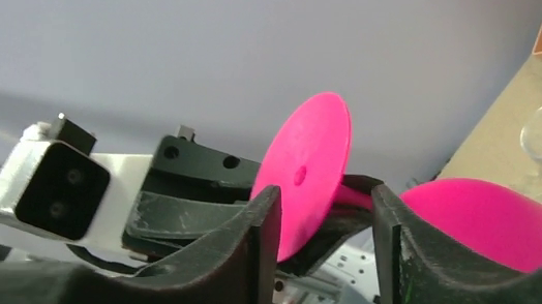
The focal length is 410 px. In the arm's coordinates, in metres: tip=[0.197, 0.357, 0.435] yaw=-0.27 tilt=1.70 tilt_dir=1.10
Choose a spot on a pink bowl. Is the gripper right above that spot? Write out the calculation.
Pink bowl: at (505, 226)
Going straight down, the gripper lands at: (326, 193)
Gap right in the picture: about 0.013 m
Gap up in the picture: about 0.021 m (as if seen from straight overhead; perspective puts the point's pixel below the landing spot)
Picture right, in the arm's axes = (cos(yaw), sin(yaw)) = (cos(-0.27), sin(-0.27)) = (0.964, -0.267)
Picture up, in the arm's axes = (-sin(yaw), cos(yaw)) = (0.267, 0.964)
Move = gap right * picture right + gap up * picture up = 0.013 * (0.964, -0.267) + 0.021 * (0.267, 0.964) = (0.018, 0.017) m
Target = tip + move = (0.197, 0.357) + (0.018, 0.017) = (0.215, 0.374) m
Length of the move = sqrt(0.018^2 + 0.017^2) = 0.025 m
Lined up (within 0.02 m)? 0.025 >= 0.02, so no
